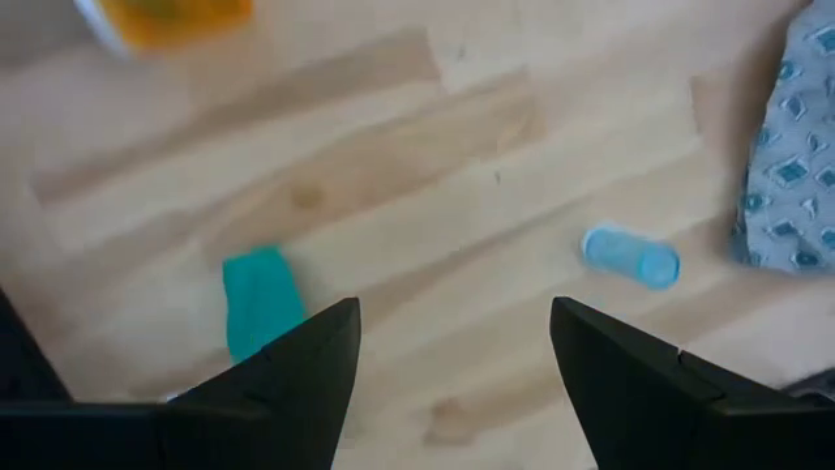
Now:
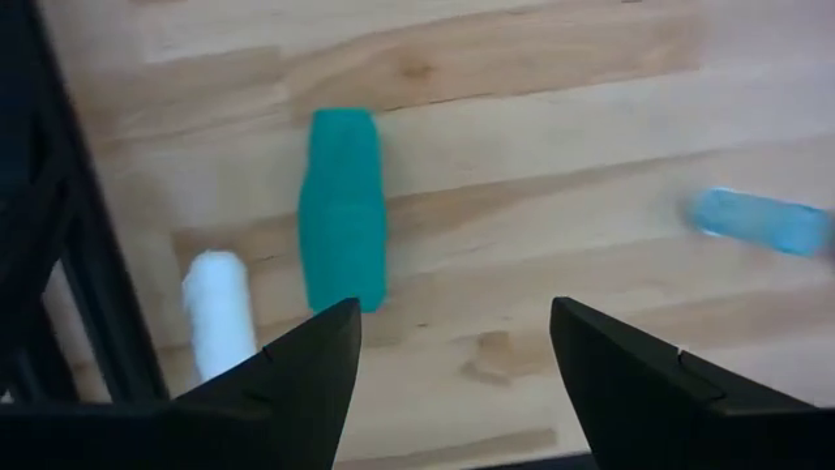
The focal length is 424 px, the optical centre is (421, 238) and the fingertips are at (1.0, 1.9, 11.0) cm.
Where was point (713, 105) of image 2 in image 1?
[574, 159]
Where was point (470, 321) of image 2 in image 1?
[419, 395]
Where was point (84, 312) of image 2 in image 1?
out of view
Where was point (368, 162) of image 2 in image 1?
[281, 293]
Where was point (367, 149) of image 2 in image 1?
[278, 280]
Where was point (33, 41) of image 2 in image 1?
out of view
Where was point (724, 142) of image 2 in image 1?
[594, 188]
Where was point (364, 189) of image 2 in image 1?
[283, 317]
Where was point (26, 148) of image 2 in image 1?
out of view
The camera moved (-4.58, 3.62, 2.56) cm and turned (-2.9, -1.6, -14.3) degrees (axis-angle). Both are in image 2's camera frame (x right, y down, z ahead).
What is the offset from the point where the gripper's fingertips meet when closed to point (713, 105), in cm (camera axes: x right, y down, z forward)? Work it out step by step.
Match in image 1: (574, 159)
Lens distortion: small
Without the rotation = (574, 159) rotated by (2.9, 1.6, 14.3) degrees = (607, 179)
Disparity in x = 607 - 713 = -106 px
Pixels from centre = 607 - 421 = 186 px
Depth = (focal length * move right - pixels from centre * move ahead) / disparity = (424 * (-4.58) - 186 * 2.56) / (-106) = (-1941.92 - 476.16) / (-106) = -2418.08 / (-106) = 22.8 cm
Right of the camera: about 15.9 cm
Down from the camera: about -7.3 cm
From the fingertips = (right, down, depth) - fingertips = (15.9, -7.3, 22.8) - (1.0, 1.9, 11.0) = (14.9, -9.2, 11.8) cm
Would closing now pinch that exact spot? no
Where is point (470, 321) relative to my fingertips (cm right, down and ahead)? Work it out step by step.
Match in image 1: (419, 395)
Lens distortion: small
Without the rotation = (419, 395) rotated by (2.9, 1.6, 14.3) degrees = (395, 367)
Disparity in x = 395 - 470 = -75 px
Pixels from centre = 395 - 421 = -26 px
Depth = (focal length * move right - pixels from centre * move ahead) / disparity = (424 * (-4.58) - (-26) * 2.56) / (-75) = (-1941.92 - (-66.56)) / (-75) = -1875.36 / (-75) = 25.0 cm
Right of the camera = (x - centre x) * depth / focal length = (470 - 421) * 25.0 / 424 = 2.9 cm
Down from the camera = (y - centre y) * depth / focal length = (321 - 238) * 25.0 / 424 = 4.9 cm
From the fingertips = (right, down, depth) - fingertips = (2.9, 4.9, 25.0) - (1.0, 1.9, 11.0) = (1.9, 3.0, 14.0) cm
Would closing now pinch that exact spot? no
